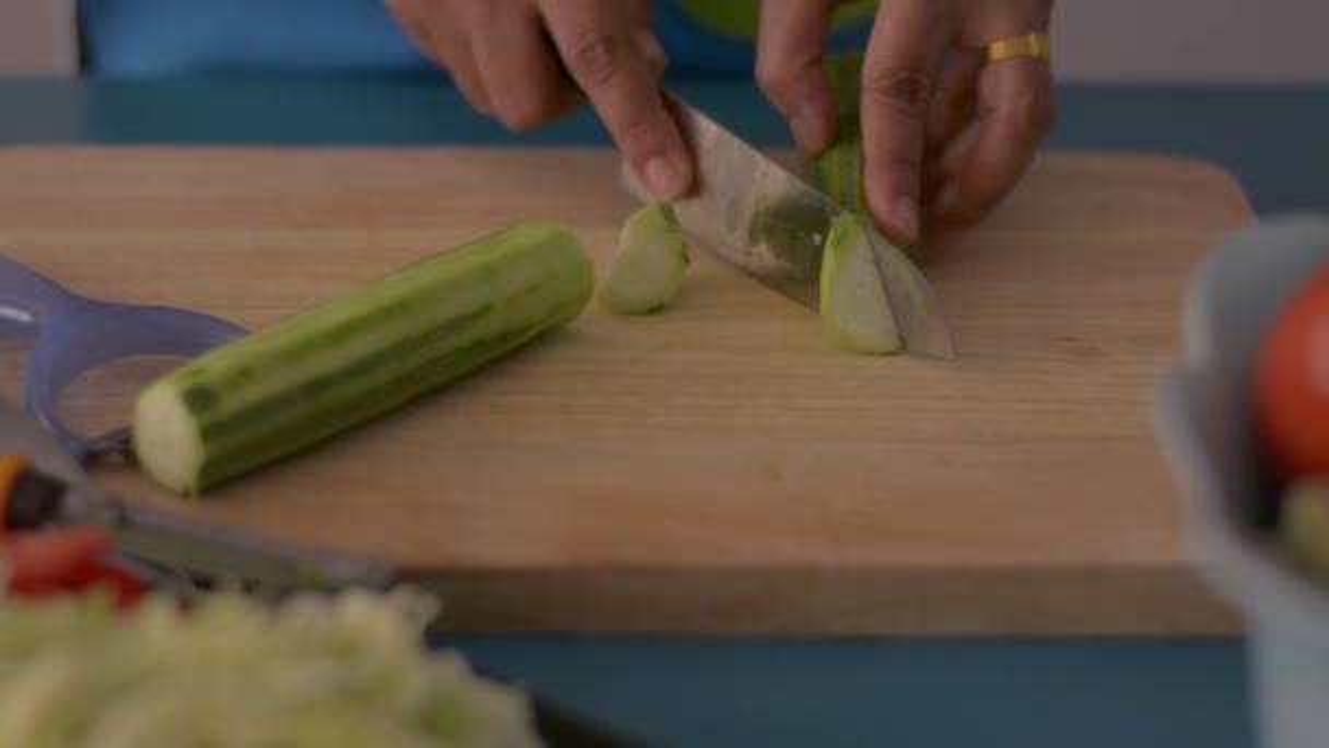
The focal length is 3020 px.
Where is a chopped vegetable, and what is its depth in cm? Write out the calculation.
Pixel: (357, 357)
Opposite edges: (138, 453), (589, 256)
Size in pixels = √((589 − 138)² + (453 − 256)²) = 492 px
Real size ≈ 13.7 cm
Depth = focal length × real size / size in pixels = 3020 × 13.7 / 492 = 84.1 cm
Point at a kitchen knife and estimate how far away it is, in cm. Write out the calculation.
Pixel: (785, 230)
Opposite edges: (624, 169), (951, 344)
Size in pixels = √((951 − 624)² + (344 − 169)²) = 371 px
Real size ≈ 11.7 cm
Depth = focal length × real size / size in pixels = 3020 × 11.7 / 371 = 95.2 cm
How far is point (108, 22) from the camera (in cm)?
119.0
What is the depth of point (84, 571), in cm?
68.2
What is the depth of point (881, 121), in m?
0.974
